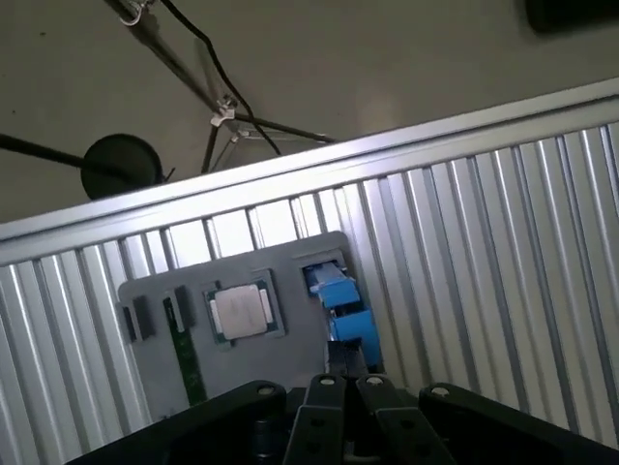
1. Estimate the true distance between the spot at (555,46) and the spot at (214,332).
roughly 132.0 cm
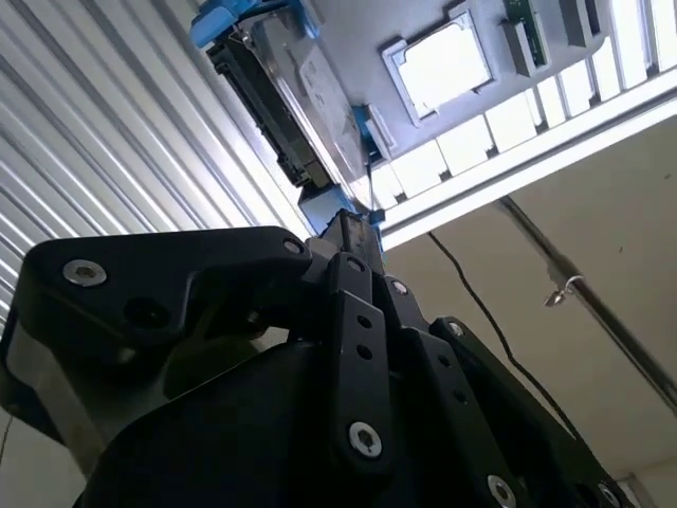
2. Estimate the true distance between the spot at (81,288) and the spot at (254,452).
roughly 3.7 cm
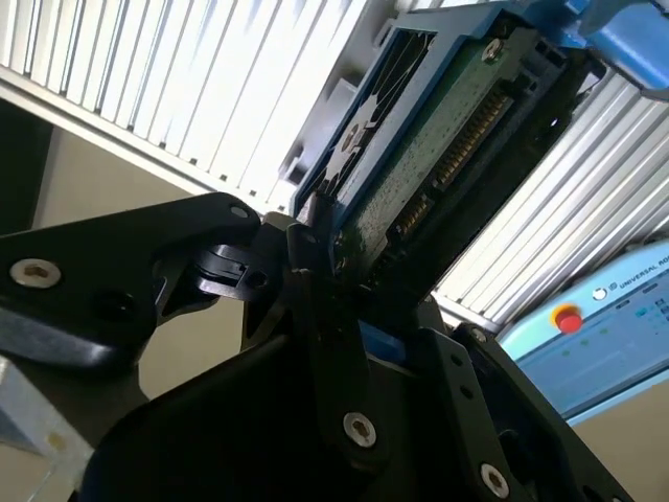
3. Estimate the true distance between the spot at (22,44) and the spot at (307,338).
roughly 55.9 cm
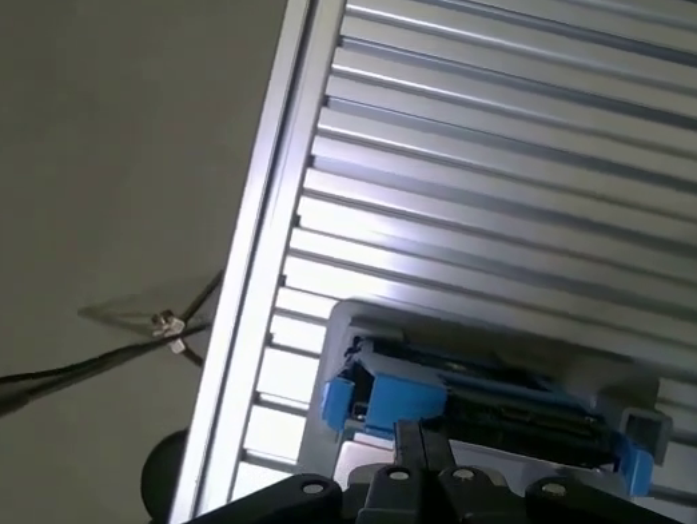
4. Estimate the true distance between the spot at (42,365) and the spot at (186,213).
roughly 47.9 cm
